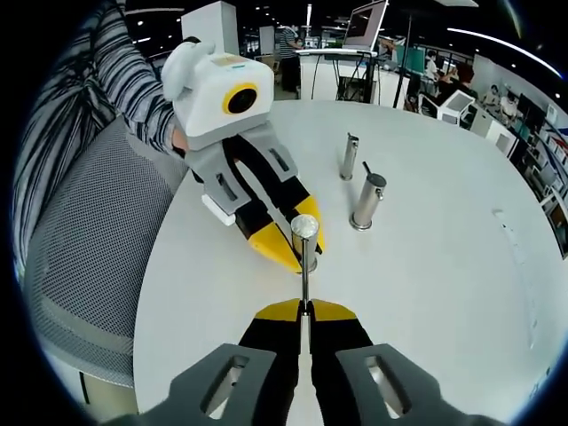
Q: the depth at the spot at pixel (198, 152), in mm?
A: 129 millimeters.
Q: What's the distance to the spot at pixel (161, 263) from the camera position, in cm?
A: 17.6 centimeters.
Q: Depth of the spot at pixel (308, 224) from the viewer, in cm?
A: 12.9 centimeters.
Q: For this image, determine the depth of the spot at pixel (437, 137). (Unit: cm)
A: 37.3 centimeters.
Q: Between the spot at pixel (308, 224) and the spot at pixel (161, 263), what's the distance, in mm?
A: 180 millimeters.
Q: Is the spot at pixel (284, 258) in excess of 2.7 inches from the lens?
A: Yes.
